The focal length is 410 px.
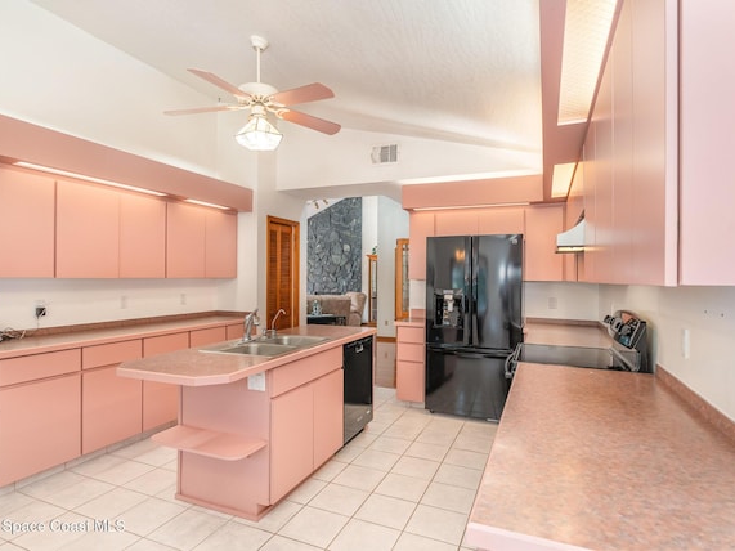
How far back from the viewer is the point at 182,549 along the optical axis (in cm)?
205

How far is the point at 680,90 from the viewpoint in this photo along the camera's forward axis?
0.73 meters

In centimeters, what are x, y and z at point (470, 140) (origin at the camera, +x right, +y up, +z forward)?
(105, 137, 415)

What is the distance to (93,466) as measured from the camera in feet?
9.68

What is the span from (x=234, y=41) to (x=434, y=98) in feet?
5.09

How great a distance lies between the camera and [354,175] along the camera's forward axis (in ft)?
15.4

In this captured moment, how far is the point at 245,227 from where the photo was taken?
4.79m

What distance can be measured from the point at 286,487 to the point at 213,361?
0.92 m

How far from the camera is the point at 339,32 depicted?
8.23 ft

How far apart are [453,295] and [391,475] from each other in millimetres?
1828

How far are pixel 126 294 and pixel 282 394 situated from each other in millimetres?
2333

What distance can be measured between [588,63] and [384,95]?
1981 millimetres

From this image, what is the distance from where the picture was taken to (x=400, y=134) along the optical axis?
4.47 meters

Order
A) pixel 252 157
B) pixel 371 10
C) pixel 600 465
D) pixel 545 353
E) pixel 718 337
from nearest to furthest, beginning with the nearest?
pixel 600 465
pixel 718 337
pixel 371 10
pixel 545 353
pixel 252 157

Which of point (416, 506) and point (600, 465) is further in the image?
point (416, 506)

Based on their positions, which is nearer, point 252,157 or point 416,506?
point 416,506

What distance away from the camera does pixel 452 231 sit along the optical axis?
4.55m

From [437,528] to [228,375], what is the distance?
144 cm

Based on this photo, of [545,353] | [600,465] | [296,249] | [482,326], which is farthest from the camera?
[296,249]

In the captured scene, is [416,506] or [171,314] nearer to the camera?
[416,506]

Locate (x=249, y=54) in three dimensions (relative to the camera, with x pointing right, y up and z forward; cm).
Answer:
(-93, 174, 318)

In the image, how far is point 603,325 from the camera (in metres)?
3.87

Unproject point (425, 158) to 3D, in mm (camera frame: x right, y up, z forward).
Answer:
(630, 1272, 4443)
